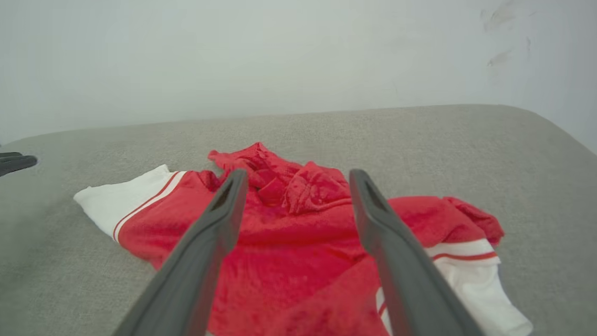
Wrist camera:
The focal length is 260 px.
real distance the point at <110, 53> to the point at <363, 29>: 58.0 cm
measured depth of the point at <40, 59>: 59.8 cm
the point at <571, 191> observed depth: 25.6 cm
